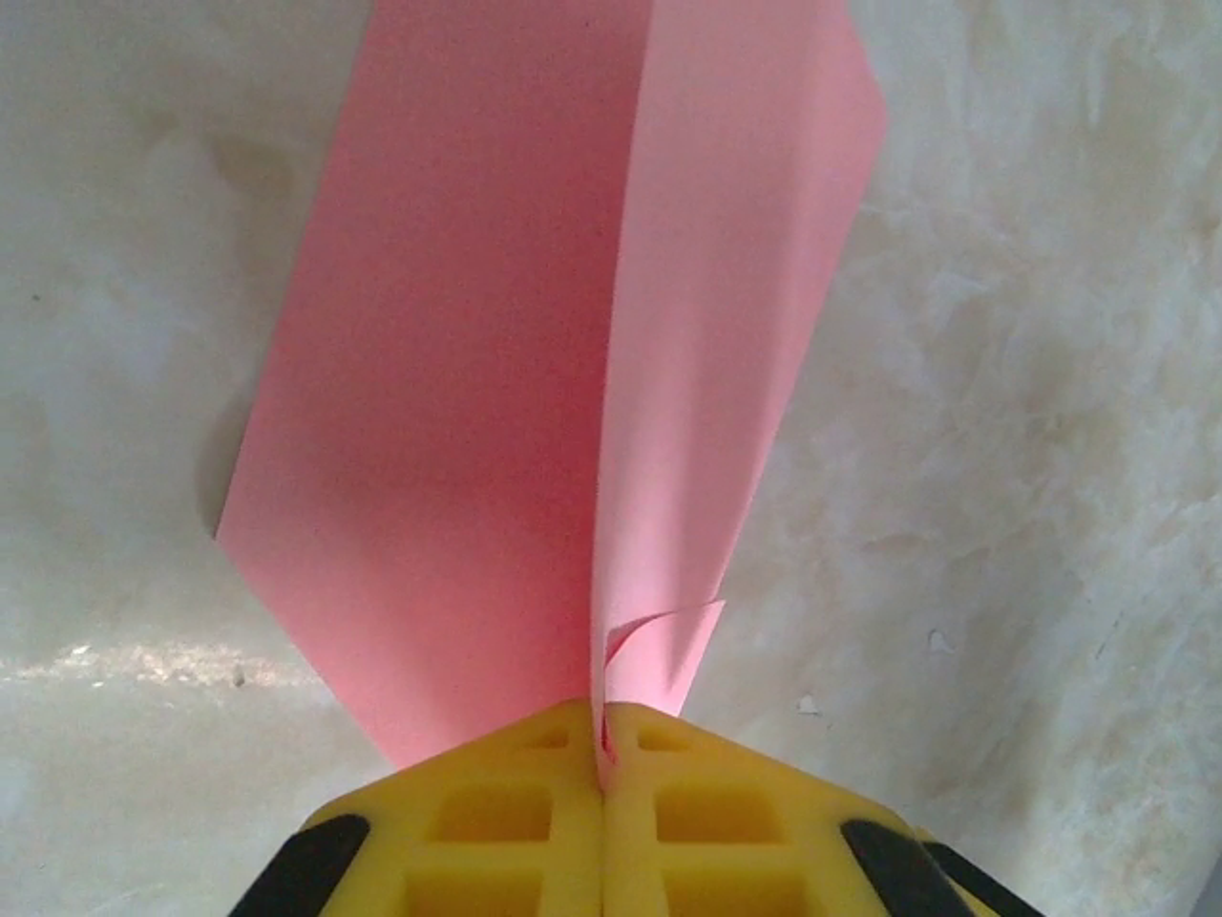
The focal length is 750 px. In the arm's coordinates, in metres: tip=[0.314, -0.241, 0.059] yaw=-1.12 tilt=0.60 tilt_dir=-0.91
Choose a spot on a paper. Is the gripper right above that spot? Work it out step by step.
Paper: at (443, 421)
Spot straight below the gripper: (456, 588)
Offset right in the picture ≈ -0.001 m
Offset up in the picture ≈ 0.030 m
Picture right, in the arm's axes = (cos(yaw), sin(yaw)) = (cos(-1.12), sin(-1.12)) = (0.436, -0.900)
Picture up, in the arm's axes = (-sin(yaw), cos(yaw)) = (0.900, 0.436)
Move = offset right * picture right + offset up * picture up = -0.001 * (0.436, -0.900) + 0.030 * (0.900, 0.436) = (0.027, 0.014) m
New position = tip + move = (0.314, -0.241) + (0.027, 0.014) = (0.341, -0.227) m
Length of the move = sqrt(0.027^2 + 0.014^2) = 0.030 m
Lined up (within 0.02 m)? 0.030 >= 0.02, so no
